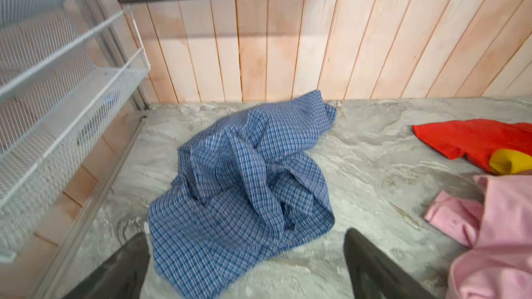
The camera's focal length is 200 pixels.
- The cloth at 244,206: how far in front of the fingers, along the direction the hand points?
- 14.7 cm
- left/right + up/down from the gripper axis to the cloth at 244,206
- left by 0.1 cm, then down by 13.8 cm
